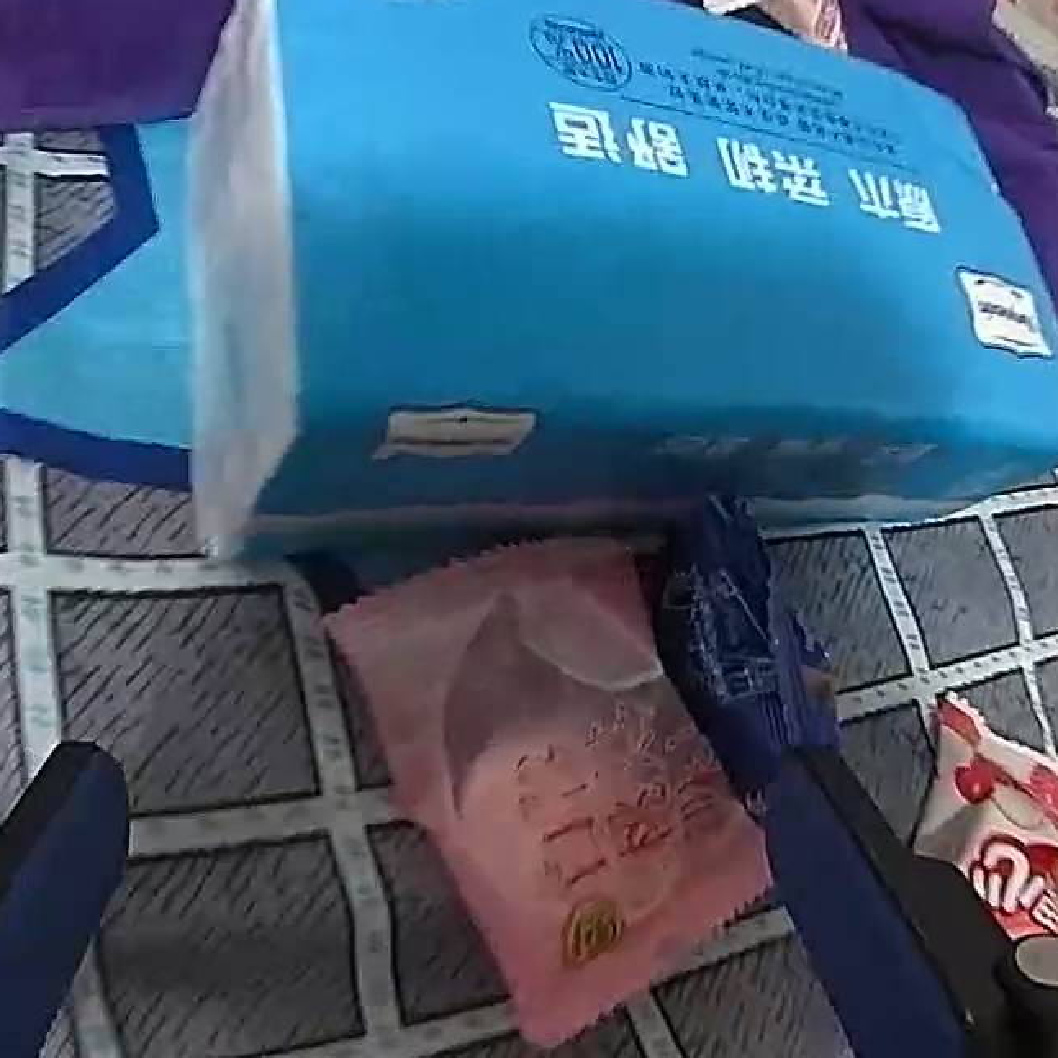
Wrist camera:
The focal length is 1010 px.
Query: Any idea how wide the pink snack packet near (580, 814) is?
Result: 4 centimeters
